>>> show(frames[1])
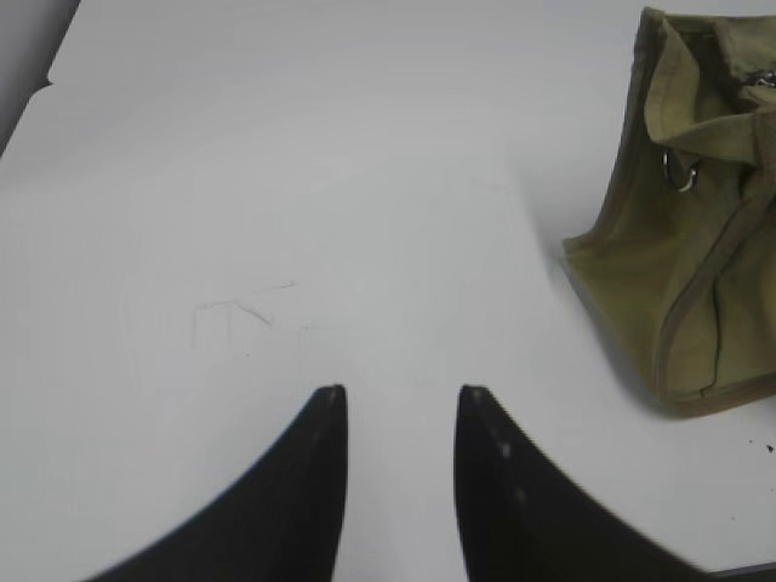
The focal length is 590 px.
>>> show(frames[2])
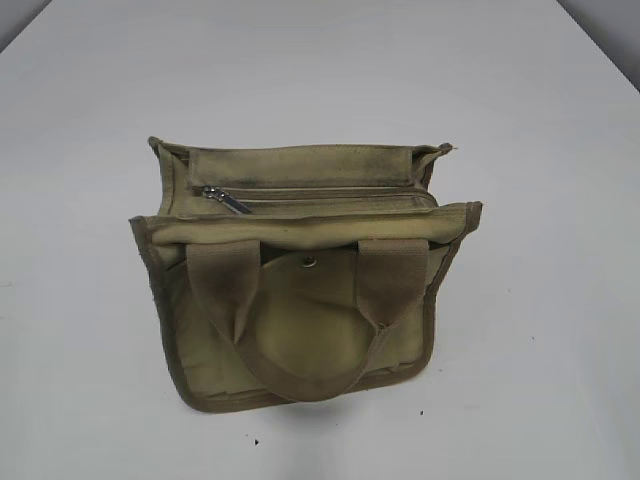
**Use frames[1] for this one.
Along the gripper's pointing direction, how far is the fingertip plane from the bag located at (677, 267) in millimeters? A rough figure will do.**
196 mm

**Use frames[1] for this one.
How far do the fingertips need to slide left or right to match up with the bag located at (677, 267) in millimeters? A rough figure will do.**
148 mm to the right

